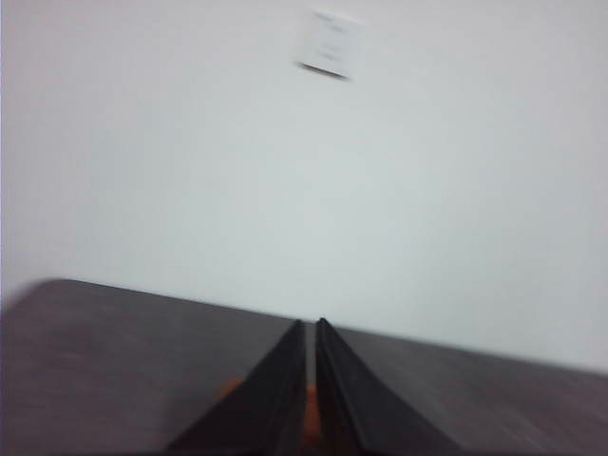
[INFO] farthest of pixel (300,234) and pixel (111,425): Pixel (300,234)
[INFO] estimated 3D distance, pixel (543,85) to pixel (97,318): 35.1 inches
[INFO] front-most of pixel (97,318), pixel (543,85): Pixel (97,318)
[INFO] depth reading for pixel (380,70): 30.1 inches
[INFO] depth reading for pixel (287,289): 32.9 inches
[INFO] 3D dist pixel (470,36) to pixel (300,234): 18.5 inches
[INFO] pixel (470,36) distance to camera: 30.7 inches
